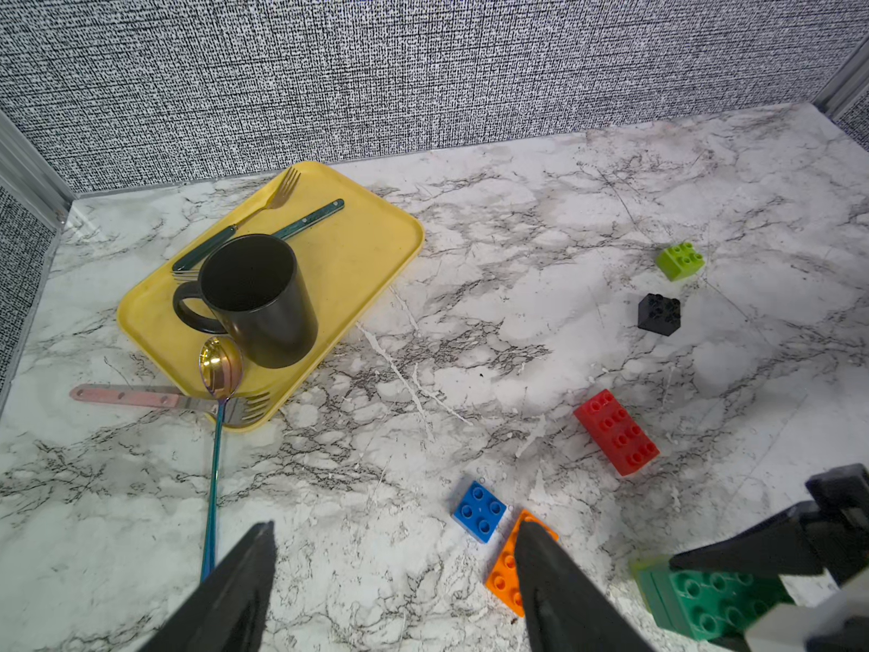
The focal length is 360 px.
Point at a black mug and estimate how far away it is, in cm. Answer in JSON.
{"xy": [249, 283], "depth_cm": 34.7}
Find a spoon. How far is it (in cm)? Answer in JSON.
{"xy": [220, 354], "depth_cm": 32.8}
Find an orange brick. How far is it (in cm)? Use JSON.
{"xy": [502, 582], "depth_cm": 27.2}
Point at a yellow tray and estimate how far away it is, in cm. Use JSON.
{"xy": [353, 252], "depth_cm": 42.5}
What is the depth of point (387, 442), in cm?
32.9
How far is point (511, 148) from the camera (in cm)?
51.4
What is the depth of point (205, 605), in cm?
6.5
